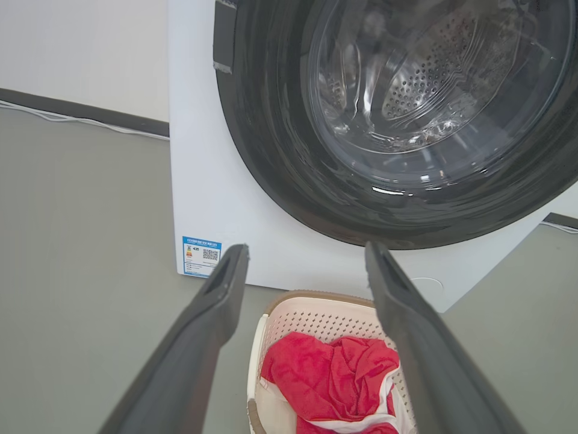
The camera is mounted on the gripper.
[request] Estimate the camera's range to the spot at pixel [457, 269]. A rough figure will do.
[reply] 60 centimeters.
[request] Estimate the camera's range to the basket at [313, 317]. A rough figure will do.
[reply] 54 centimeters.
[request] Estimate the camera's range to the spot at pixel [531, 150]. A rough figure will do.
[reply] 38 centimeters.
[request] Estimate the camera's range to the spot at pixel [445, 50]. A rough figure will do.
[reply] 38 centimeters.
[request] Estimate the camera's range to the spot at pixel [166, 219]. A rough figure will do.
[reply] 81 centimeters.
[request] Estimate the camera's range to the spot at pixel [3, 85]. A rough figure will do.
[reply] 114 centimeters.
[request] What distance separates the basket at [313, 317] from the spot at pixel [445, 50]? A rough figure will do.
[reply] 46 centimeters.
[request] depth from camera for the spot at pixel [368, 110]
A rough figure will do.
[reply] 43 centimeters.
